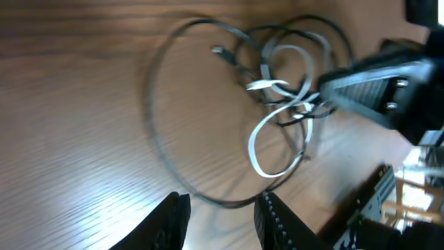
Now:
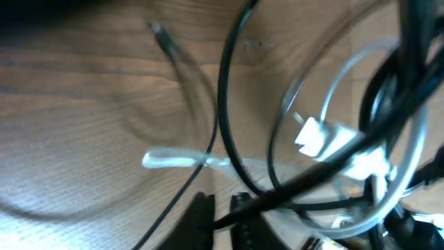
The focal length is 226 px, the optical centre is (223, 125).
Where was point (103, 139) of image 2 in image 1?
[199, 66]
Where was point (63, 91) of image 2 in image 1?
[171, 32]
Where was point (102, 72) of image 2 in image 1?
[191, 17]
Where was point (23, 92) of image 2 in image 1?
[151, 34]
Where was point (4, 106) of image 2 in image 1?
[144, 45]
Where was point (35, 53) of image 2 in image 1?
[153, 8]
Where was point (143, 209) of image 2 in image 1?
[232, 119]
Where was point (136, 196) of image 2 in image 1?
[226, 109]
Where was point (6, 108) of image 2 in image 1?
[145, 46]
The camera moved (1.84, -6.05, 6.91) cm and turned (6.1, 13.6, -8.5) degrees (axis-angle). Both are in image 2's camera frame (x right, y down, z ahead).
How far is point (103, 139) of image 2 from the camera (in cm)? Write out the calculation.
Same point in image 1: (199, 66)
Lens distortion: small
Corrected for the turn = (199, 66) rotated by (-6.1, -13.6, 8.5) degrees = (151, 82)
Disparity in y = 82 - 139 = -57 px
Pixels from centre = 82 - 125 = -43 px
Depth = (focal length · move down - pixels from centre · move ahead) / disparity = (226 · (-6.05) - (-43) · 6.91) / (-57) = (-1367.3 - (-297.13)) / (-57) = -1070.17 / (-57) = 18.8 cm
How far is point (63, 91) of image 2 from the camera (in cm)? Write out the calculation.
Same point in image 1: (171, 32)
Lens distortion: small
Corrected for the turn = (171, 32) rotated by (-6.1, -13.6, 8.5) degrees = (127, 42)
Disparity in x = 127 - 63 = 64 px
Pixels from centre = 127 - 223 = -96 px
Depth = (focal length · move right - pixels from centre · move ahead) / disparity = (226 · 1.84 - (-96) · 6.91) / 64 = (415.84 - (-663.36)) / 64 = 1079.2 / 64 = 16.9 cm
